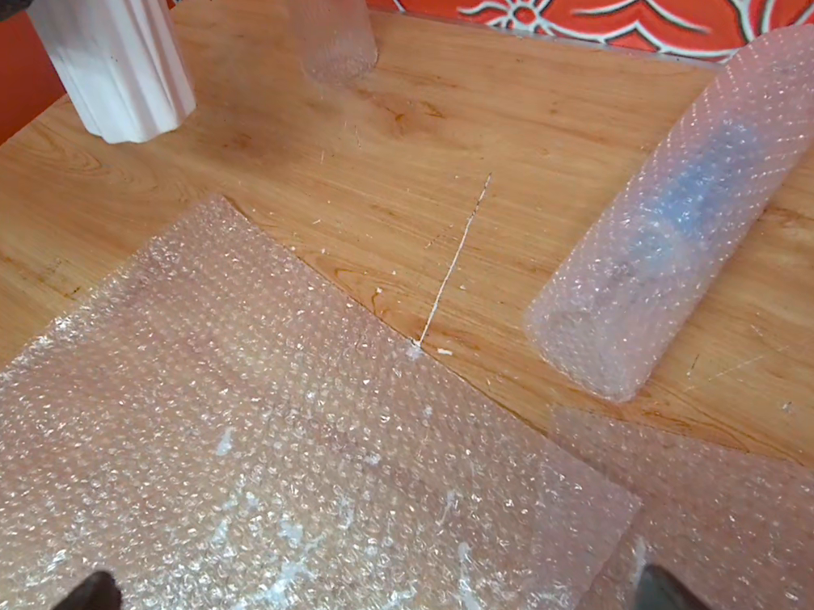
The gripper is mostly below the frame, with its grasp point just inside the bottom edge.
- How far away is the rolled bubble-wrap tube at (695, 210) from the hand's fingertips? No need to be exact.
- Estimated at 13 inches.
